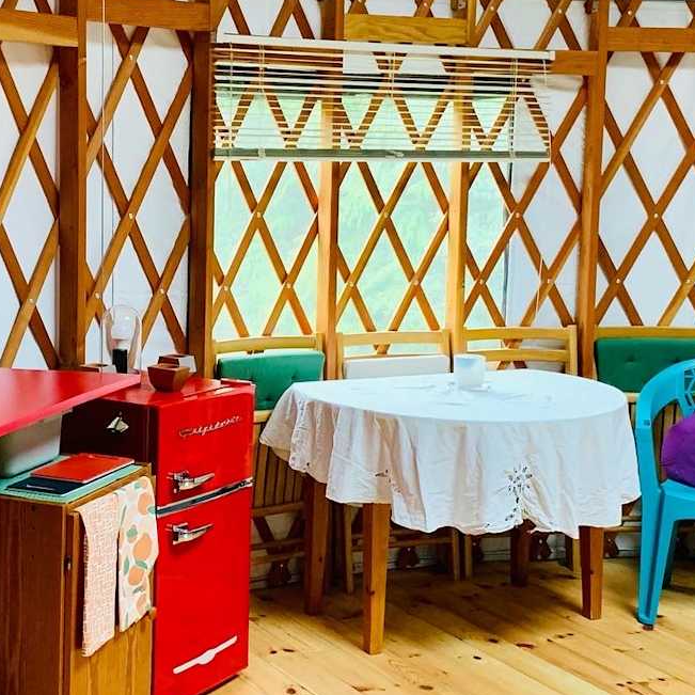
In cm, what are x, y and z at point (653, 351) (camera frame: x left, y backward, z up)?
(-110, -485, -1)

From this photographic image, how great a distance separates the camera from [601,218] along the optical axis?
488 centimetres

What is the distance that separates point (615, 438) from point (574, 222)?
46.6 inches

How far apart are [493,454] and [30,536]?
4.64 feet

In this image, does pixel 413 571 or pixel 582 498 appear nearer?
pixel 582 498

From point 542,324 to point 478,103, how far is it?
2.81 ft

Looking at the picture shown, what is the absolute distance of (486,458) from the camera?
371 centimetres

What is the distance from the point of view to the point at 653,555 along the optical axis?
4275mm

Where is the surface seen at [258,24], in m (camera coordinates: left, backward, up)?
(0.29, -4.27, 1.06)

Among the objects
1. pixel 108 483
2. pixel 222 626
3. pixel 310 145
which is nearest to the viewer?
pixel 108 483

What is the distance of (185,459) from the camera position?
344cm

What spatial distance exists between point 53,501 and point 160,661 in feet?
2.48

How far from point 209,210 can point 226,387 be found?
77 cm

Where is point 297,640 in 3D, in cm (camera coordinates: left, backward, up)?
(15, -405, -89)

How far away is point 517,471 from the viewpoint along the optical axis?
3754 mm

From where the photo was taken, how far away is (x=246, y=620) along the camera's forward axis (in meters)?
3.72

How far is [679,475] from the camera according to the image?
14.3ft

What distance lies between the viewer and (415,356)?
4.72 m

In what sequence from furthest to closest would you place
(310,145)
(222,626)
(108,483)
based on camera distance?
(310,145) > (222,626) > (108,483)

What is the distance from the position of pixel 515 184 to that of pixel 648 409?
3.10 feet

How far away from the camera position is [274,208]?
476 cm

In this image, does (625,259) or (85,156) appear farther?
(625,259)

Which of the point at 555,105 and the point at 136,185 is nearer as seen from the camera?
the point at 136,185
